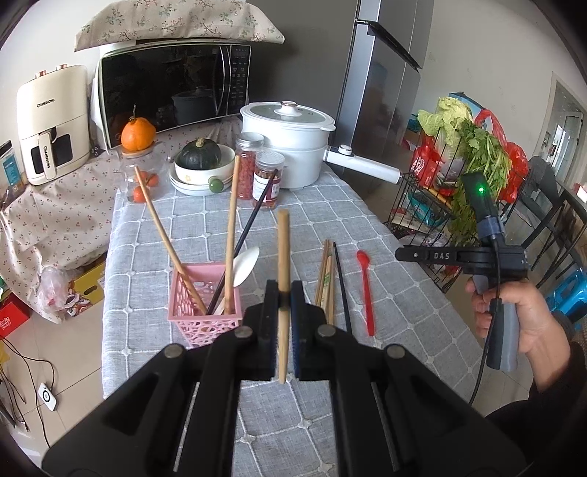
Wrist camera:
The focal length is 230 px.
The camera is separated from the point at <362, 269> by 40 cm.
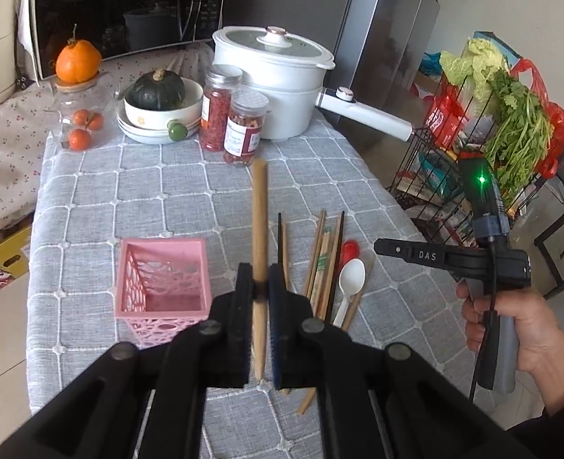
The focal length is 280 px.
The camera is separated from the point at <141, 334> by 22 cm.
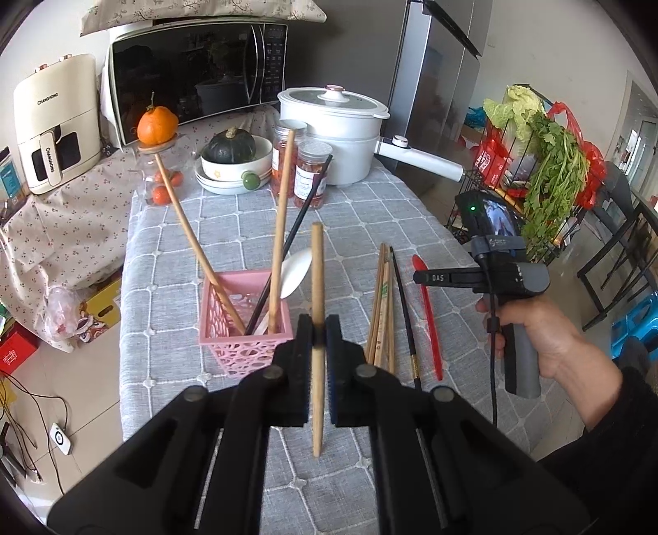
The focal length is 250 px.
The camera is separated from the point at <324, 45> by 60 cm.
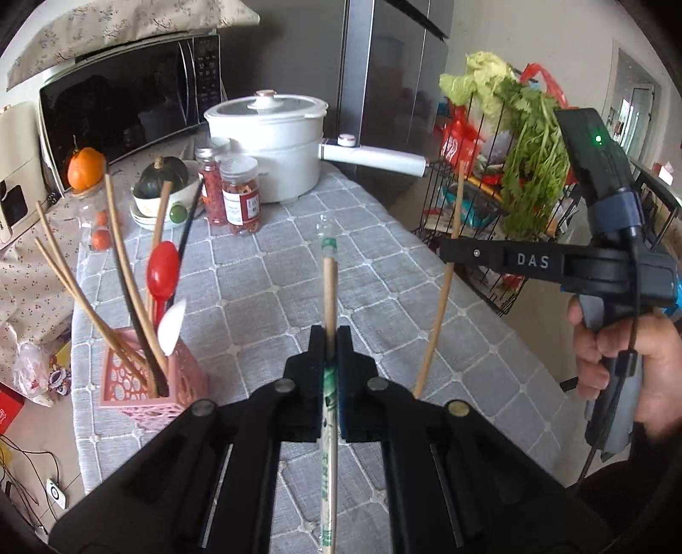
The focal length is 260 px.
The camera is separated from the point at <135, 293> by 14 cm.
